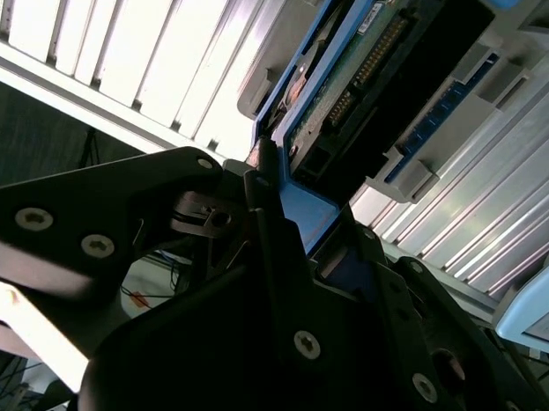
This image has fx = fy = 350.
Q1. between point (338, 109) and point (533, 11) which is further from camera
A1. Point (533, 11) is the more distant one.

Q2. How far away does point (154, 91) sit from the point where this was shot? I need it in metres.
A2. Looks like 0.318m.

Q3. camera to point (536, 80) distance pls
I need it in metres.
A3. Somewhere near 0.312m.

